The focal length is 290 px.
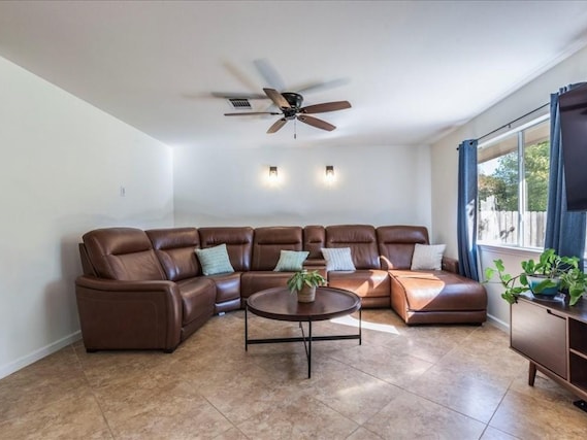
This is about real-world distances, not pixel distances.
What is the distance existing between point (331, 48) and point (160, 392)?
2.75 meters

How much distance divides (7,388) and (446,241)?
5022mm

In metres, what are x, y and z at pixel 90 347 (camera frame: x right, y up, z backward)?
(-1.83, -1.16, -2.69)

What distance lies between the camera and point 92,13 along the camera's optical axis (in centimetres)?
179

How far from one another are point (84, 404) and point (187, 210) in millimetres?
3619

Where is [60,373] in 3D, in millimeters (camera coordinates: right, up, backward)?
(-1831, -1212, -2357)

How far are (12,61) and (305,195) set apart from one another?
12.4 feet

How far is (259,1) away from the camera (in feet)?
5.42

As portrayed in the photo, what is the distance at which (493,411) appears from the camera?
66.6 inches

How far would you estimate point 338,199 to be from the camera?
5097 mm

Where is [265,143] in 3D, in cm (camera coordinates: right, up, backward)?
(-45, 128, -483)

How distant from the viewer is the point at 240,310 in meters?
3.87

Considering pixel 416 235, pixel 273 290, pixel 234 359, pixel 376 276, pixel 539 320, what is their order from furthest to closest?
pixel 416 235 → pixel 376 276 → pixel 273 290 → pixel 234 359 → pixel 539 320

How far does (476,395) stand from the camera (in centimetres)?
186

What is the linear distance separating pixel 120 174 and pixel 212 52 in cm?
235

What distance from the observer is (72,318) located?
2.97 meters

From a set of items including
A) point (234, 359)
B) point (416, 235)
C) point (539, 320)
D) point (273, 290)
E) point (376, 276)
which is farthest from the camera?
point (416, 235)

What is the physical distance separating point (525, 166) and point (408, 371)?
2305 millimetres

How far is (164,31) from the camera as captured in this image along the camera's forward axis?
1.94 metres

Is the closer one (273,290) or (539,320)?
(539,320)

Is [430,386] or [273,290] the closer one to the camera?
[430,386]

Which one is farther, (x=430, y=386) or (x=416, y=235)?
(x=416, y=235)

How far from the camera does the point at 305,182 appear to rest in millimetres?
5116
